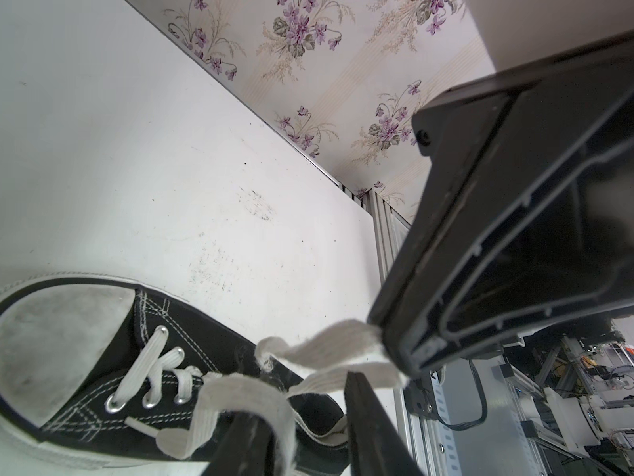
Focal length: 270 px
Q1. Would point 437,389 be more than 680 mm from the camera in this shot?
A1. nope

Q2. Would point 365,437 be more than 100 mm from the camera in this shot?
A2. nope

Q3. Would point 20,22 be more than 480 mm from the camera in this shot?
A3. nope

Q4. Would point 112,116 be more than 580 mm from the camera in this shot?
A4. nope

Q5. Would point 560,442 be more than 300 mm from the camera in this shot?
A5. yep

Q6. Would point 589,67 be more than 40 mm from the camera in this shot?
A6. yep

